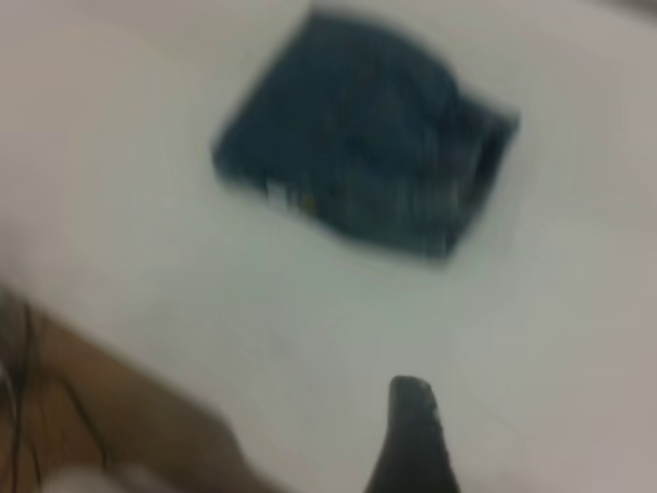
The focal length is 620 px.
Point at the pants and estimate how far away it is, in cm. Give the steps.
Location: (358, 135)
Edges: (259, 81), (488, 190)
Apparent span = √((488 − 259)² + (190 − 81)²) = 254 px
Actual span ≈ 23.0 cm
Distance from the camera = focal length × actual span ÷ apparent span = 620 × 23.0 ÷ 254 = 56.1 cm
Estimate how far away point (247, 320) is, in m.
0.554
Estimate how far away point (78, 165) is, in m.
0.602
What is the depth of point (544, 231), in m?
0.552
